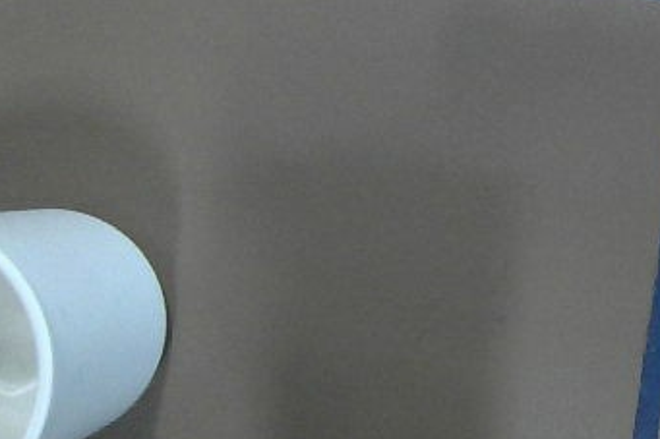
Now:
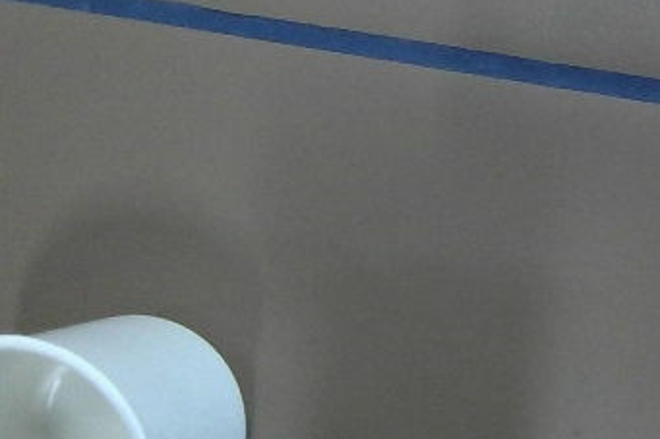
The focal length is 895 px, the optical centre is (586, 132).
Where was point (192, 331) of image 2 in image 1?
[109, 224]
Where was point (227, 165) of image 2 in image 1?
[141, 54]
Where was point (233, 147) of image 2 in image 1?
[146, 37]
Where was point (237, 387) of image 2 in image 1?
[156, 281]
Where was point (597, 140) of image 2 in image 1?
[518, 24]
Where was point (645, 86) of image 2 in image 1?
out of view
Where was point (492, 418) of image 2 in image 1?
[415, 305]
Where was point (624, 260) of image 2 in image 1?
[546, 145]
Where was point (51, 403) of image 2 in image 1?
out of view
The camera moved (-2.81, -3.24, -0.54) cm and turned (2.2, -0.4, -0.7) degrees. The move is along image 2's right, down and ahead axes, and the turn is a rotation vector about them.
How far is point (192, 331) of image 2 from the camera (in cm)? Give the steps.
Same point in image 1: (109, 224)
Lens distortion: small
Corrected for the turn = (109, 224) rotated by (-2.2, 0.4, 0.7) degrees = (114, 253)
Disparity in x = 114 - 192 = -78 px
Pixels from centre = 114 - 586 = -472 px
Depth = (focal length · move right - pixels from centre · move ahead) / disparity = (895 · (-2.81) - (-472) · (-0.54)) / (-78) = (-2514.95 - 254.88) / (-78) = -2769.83 / (-78) = 35.5 cm
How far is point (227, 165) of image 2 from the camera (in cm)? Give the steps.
Same point in image 1: (141, 54)
Lens distortion: small
Corrected for the turn = (141, 54) rotated by (-2.2, 0.4, 0.7) degrees = (151, 83)
Disparity in y = 83 - 165 = -82 px
Pixels from centre = 83 - 132 = -49 px
Depth = (focal length · move down - pixels from centre · move ahead) / disparity = (895 · (-3.24) - (-49) · (-0.54)) / (-82) = (-2899.8 - 26.46) / (-82) = -2926.26 / (-82) = 35.7 cm
